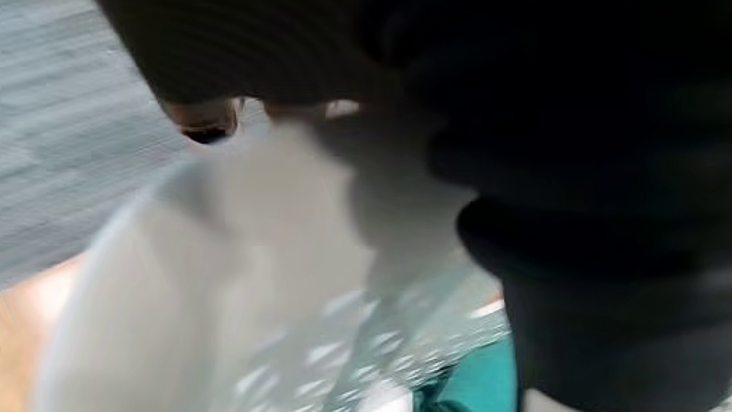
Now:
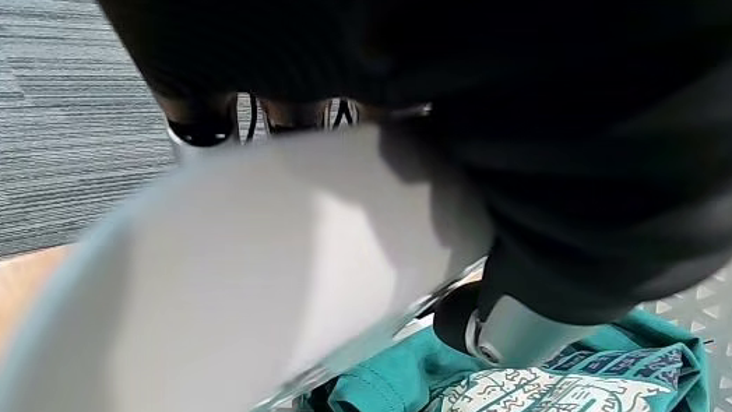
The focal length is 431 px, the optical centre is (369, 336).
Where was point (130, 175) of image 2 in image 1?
hidden
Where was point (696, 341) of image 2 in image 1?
out of view
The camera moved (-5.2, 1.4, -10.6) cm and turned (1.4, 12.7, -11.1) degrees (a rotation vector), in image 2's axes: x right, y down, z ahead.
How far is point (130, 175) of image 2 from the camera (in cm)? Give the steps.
In image 1: hidden, so can't triangulate
Depth ≈ 69.5 cm
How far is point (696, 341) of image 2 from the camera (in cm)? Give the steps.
In image 1: out of view, so can't triangulate
Depth ≈ 21.5 cm
